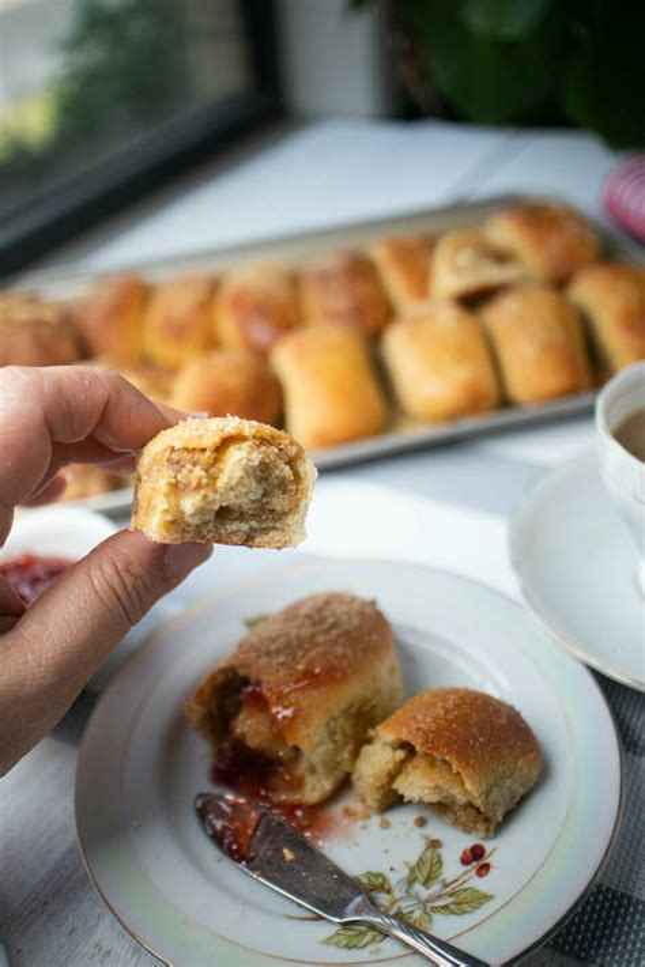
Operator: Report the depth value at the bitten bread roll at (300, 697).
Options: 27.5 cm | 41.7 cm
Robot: 41.7 cm
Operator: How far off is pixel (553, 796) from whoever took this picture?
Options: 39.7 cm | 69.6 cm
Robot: 39.7 cm
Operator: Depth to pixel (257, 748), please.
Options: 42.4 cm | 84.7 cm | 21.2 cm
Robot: 42.4 cm
